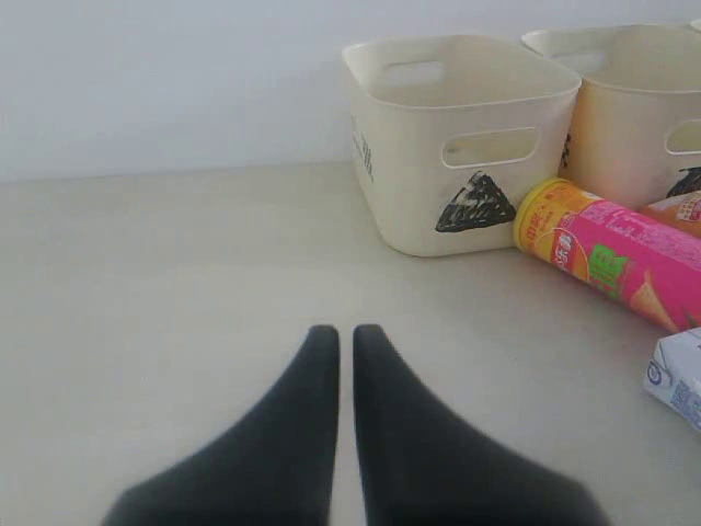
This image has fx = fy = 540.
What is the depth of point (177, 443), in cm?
33.3
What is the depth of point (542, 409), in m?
0.344
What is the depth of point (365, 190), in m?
0.580
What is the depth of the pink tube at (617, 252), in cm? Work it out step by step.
Real span ≈ 6.3 cm
Opposite edges: (598, 288), (639, 213)
Span in the image = √((639 - 598)² + (288 - 213)²) = 85 px
Distance from the camera = focal length · real span / span in the image = 540 · 6.3 / 85 = 40.0 cm
